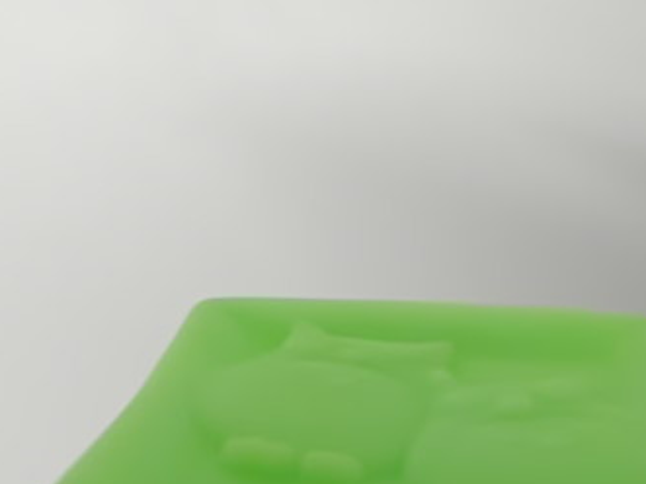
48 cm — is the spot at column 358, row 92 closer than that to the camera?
Yes.
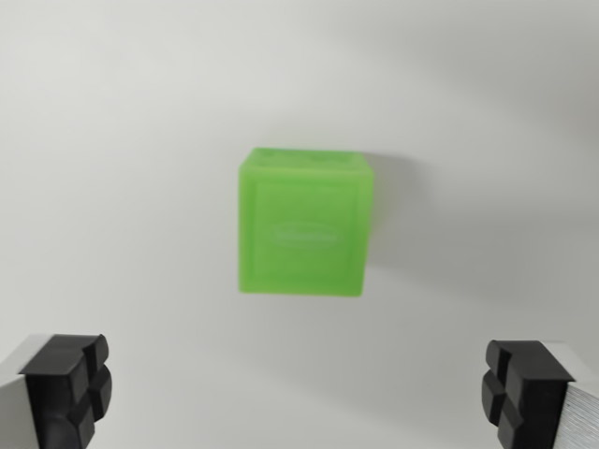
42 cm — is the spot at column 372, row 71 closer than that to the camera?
Yes.
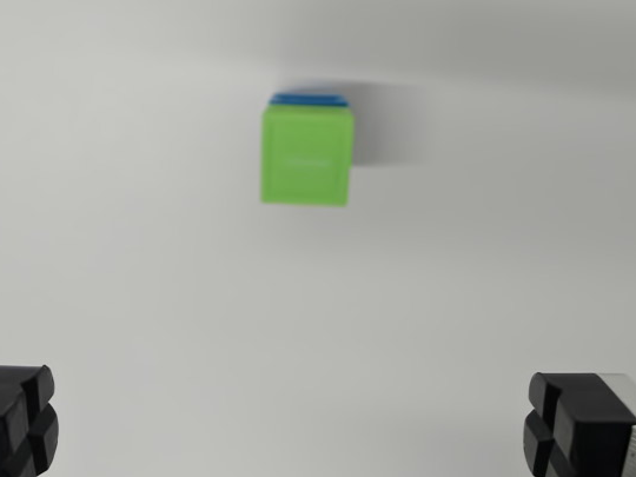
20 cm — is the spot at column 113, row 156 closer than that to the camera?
No.
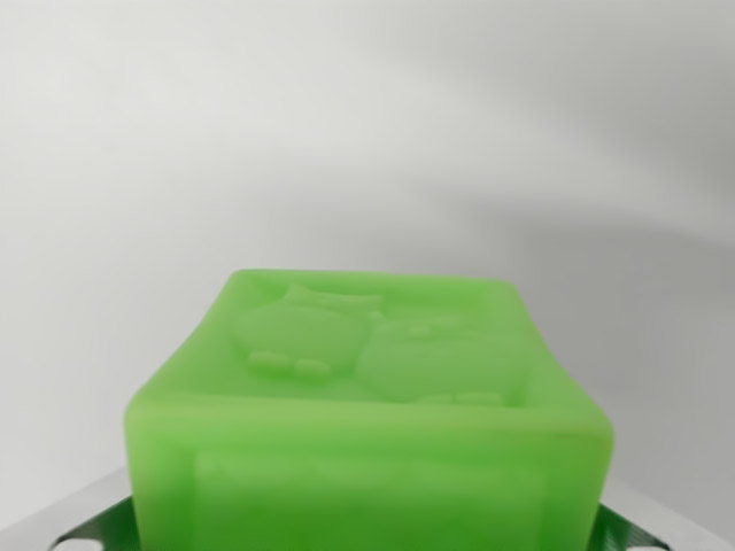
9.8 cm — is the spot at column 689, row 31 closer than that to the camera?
No.
